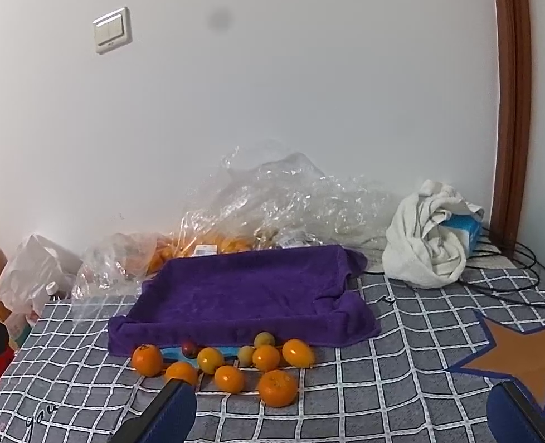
Which is nearer to us in this shot, the spot at pixel (251, 125) or the spot at pixel (269, 312)?
=> The spot at pixel (269, 312).
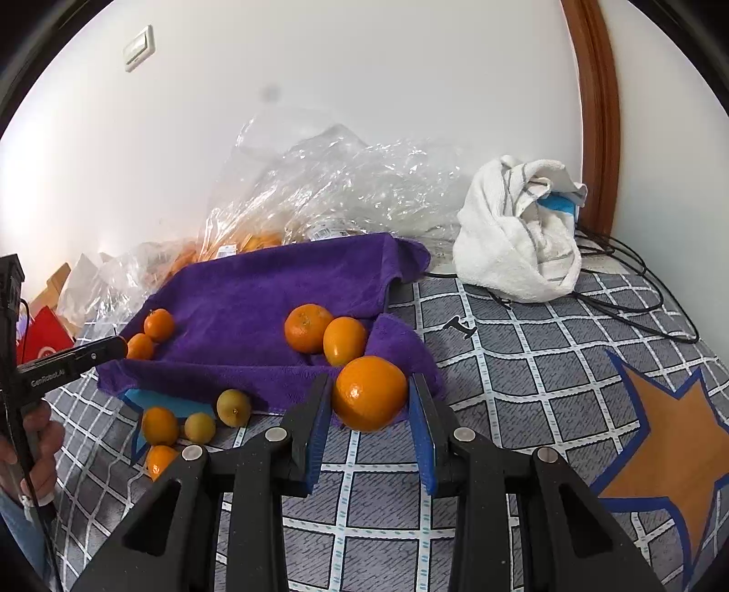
Which is nearer to us in this shot, the spot at pixel (367, 73) or the spot at pixel (208, 180)?
=> The spot at pixel (367, 73).
